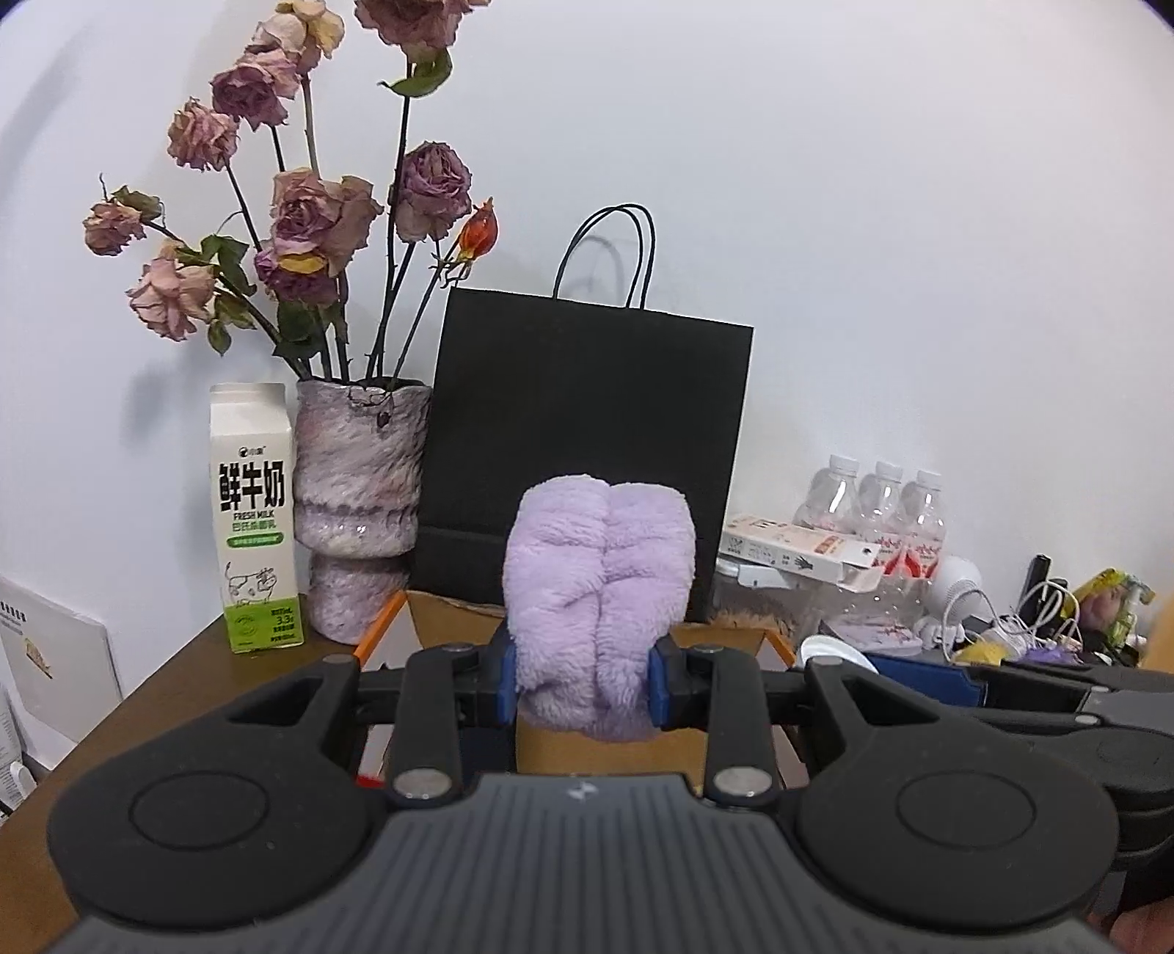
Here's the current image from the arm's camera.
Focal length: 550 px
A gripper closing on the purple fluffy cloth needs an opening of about 4 centimetres.
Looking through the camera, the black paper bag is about 43 centimetres away.
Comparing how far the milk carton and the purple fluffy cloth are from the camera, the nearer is the purple fluffy cloth.
